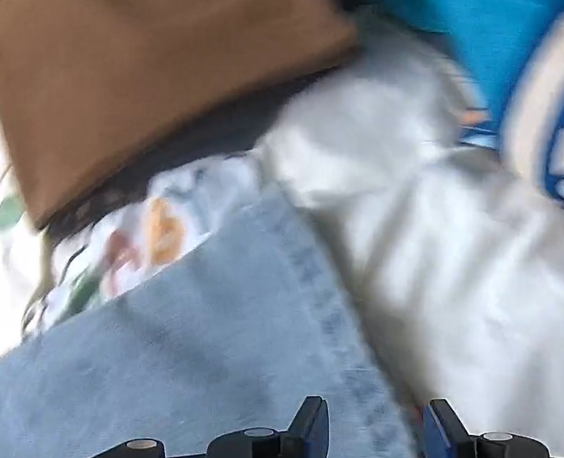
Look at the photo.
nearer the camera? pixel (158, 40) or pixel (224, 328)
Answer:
pixel (224, 328)
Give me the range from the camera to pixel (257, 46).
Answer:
approx. 33.6 centimetres
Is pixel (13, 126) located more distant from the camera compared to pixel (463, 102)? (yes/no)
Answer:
yes
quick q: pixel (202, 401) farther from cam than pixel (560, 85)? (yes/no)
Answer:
yes
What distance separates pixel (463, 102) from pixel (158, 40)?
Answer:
approx. 20.9 centimetres
